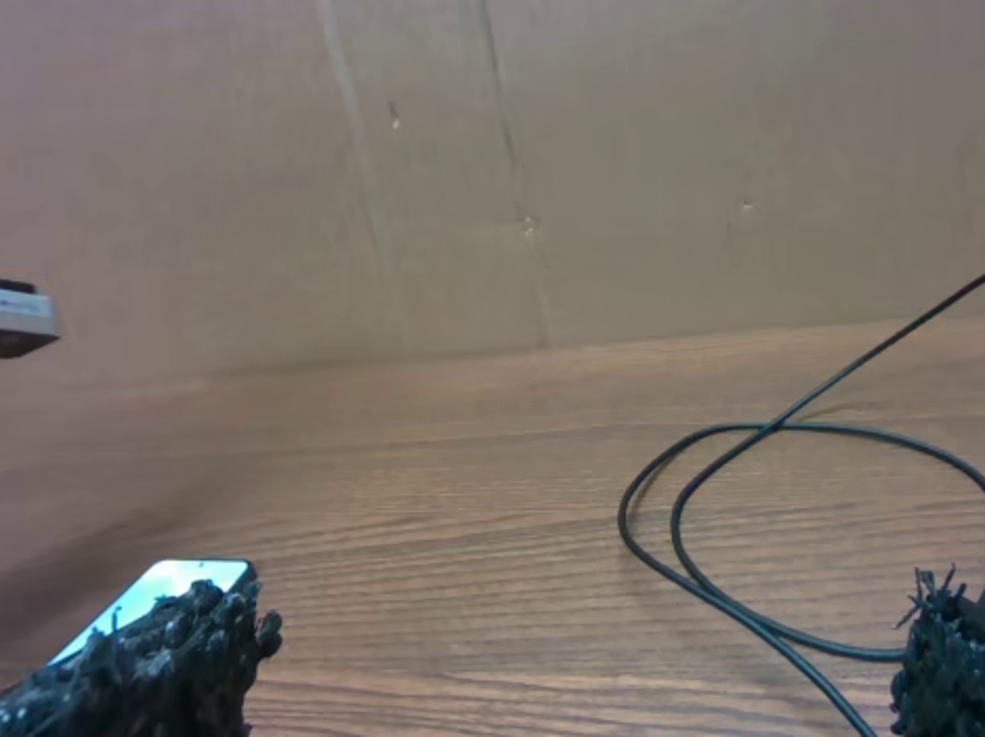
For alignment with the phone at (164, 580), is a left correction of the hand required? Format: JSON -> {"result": true}
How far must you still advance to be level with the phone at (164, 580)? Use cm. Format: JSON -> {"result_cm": 24.6}
